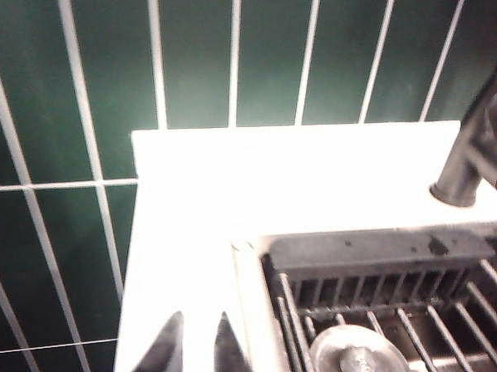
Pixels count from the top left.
Side of the round metal drain cover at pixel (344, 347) with respect to the end effector: left or right? Format: JSON Answer: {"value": "right"}
Side of the faucet with respect to the end effector: left or right? Format: JSON Answer: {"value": "right"}
Please estimate how far the round metal drain cover lies ahead of the gripper tips along its pointing axis. Report lengths in centimetres. Format: JSON Answer: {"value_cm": 14.8}
How much up-down offset separates the round metal drain cover from the TCP's approach line in the tool frame? Report lengths in centimetres. Format: JSON Use signs: + is down. Answer: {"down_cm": 20.8}
